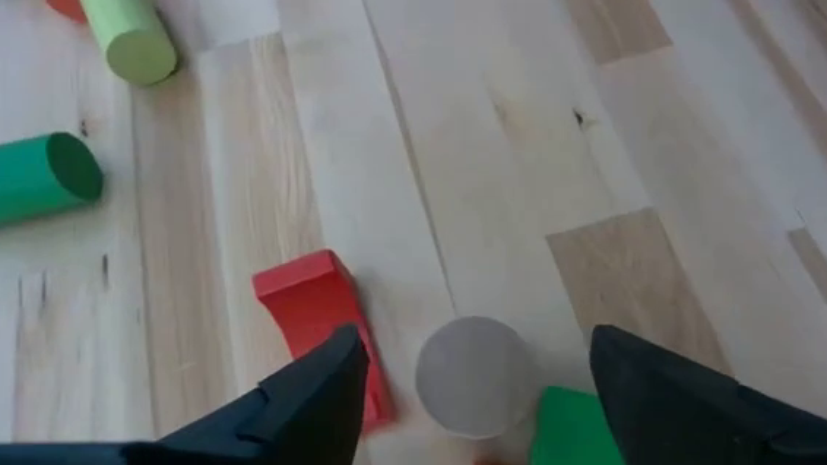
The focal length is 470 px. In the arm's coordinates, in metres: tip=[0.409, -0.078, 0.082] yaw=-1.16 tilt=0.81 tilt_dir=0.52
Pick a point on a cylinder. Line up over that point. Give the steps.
Cylinder: at (32, 176)
Spot straight below the gripper: (480, 357)
Offset right in the image: about -0.175 m
Offset up in the image: about 0.084 m
Image right, in the arm's axes = (cos(yaw), sin(yaw)) = (cos(-1.16), sin(-1.16)) = (0.399, -0.917)
Image up, in the arm's axes = (-sin(yaw), cos(yaw)) = (0.917, 0.399)
Move = offset right * image right + offset up * image up = -0.175 * (0.399, -0.917) + 0.084 * (0.917, 0.399) = (0.007, 0.194) m
Target = tip + move = (0.409, -0.078) + (0.007, 0.194) = (0.416, 0.116) m
Length of the move = sqrt(0.007^2 + 0.194^2) = 0.194 m
Lined up to begin with (within 0.02 m)? 0.194 >= 0.02, so no
